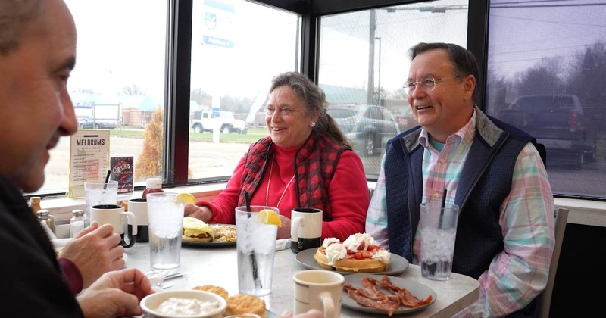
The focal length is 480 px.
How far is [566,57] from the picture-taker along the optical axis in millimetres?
2820

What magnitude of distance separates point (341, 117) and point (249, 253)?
9.04ft

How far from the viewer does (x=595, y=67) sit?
2.74 meters

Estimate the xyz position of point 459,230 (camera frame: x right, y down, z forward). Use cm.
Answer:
(60, 28, 187)

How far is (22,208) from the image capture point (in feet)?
1.87

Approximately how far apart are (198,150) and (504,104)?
199cm

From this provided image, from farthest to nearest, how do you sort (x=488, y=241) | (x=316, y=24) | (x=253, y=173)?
(x=316, y=24) → (x=253, y=173) → (x=488, y=241)

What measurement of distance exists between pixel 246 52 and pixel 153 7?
770 millimetres

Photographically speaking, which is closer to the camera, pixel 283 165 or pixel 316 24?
pixel 283 165

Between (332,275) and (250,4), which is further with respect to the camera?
(250,4)

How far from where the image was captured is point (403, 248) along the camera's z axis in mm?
2014

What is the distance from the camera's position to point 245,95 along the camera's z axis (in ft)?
11.5

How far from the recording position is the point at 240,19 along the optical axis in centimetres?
341

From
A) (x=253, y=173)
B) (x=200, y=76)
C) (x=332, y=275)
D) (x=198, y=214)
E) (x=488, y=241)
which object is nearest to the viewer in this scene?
(x=332, y=275)

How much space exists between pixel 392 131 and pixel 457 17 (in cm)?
89

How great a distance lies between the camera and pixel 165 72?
302cm

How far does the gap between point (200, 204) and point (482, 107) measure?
6.20 feet

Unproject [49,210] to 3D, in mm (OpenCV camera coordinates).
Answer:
(-1125, 227, 2152)

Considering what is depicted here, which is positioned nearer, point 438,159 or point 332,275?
point 332,275

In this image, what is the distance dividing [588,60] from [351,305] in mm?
2417

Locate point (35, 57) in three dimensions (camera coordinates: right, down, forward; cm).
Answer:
(-35, -13, 64)

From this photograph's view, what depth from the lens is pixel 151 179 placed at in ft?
6.52

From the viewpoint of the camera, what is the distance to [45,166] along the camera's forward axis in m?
0.73
